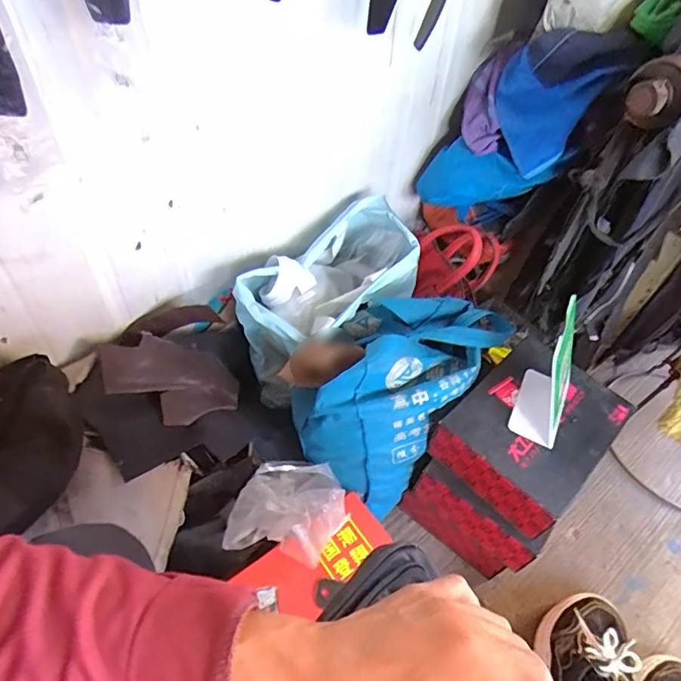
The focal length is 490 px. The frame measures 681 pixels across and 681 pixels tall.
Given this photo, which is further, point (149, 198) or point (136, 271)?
point (136, 271)

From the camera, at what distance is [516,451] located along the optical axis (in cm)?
59.0

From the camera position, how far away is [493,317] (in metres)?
0.62

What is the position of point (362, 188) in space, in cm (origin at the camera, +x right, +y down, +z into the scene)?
(3.6, -25.2, 82.0)

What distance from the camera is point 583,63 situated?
592 millimetres

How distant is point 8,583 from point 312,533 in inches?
14.54

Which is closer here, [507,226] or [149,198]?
[149,198]

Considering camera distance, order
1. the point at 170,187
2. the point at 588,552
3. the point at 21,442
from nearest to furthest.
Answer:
the point at 21,442 < the point at 170,187 < the point at 588,552

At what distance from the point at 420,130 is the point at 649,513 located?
0.71m

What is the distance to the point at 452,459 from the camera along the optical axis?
63.3 centimetres

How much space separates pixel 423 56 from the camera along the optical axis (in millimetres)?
664

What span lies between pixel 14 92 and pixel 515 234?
711 millimetres

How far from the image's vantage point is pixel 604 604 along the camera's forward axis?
673mm

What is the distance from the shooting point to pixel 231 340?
785 millimetres

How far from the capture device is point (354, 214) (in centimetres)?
74.2

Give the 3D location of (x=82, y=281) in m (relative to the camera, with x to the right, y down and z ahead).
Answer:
(-0.303, -0.070, 0.581)

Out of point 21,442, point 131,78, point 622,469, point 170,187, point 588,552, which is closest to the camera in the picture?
point 131,78

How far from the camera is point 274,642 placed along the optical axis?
0.840 feet

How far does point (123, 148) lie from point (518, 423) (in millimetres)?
525

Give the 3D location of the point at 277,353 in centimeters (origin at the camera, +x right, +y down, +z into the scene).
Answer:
(-9.6, 2.0, 75.6)

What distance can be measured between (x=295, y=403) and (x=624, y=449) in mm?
586

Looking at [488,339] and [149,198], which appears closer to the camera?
[149,198]

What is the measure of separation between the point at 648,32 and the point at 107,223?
2.043ft
